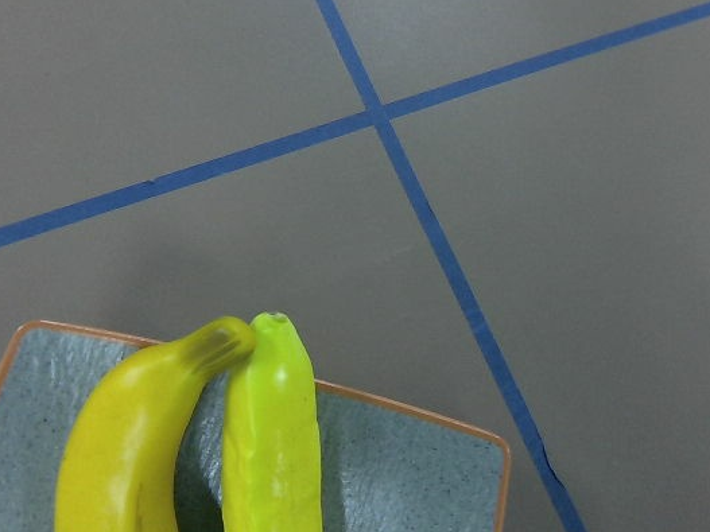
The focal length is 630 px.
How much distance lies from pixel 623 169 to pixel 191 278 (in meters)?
0.267

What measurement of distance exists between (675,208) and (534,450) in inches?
6.97

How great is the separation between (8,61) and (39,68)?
0.017 metres

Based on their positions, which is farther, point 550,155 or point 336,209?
point 550,155

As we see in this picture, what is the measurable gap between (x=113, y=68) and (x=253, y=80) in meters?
0.078

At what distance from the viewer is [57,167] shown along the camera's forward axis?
33.7 cm

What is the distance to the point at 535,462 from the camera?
13.04 inches

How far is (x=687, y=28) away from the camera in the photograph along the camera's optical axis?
420mm

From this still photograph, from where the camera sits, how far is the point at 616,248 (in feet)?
1.213

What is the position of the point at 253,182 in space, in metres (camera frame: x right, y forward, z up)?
(-0.056, 0.350, 0.047)

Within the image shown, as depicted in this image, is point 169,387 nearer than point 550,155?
Yes

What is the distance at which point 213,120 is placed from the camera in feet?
1.166

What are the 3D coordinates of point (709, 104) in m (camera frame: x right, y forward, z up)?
(0.236, 0.406, 0.108)

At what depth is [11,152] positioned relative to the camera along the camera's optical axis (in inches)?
13.21

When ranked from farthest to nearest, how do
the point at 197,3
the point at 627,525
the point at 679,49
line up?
the point at 679,49, the point at 197,3, the point at 627,525

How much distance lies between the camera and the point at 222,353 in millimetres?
230

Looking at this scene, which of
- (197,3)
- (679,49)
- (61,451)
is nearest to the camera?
(61,451)

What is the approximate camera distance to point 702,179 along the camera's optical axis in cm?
39.0

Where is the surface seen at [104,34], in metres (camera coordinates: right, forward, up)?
(-0.144, 0.360, 0.133)

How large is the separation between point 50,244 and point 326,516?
0.641ft

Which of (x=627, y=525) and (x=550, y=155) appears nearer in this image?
(x=627, y=525)

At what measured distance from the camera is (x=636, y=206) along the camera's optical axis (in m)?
0.379

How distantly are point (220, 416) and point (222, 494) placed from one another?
0.105 feet
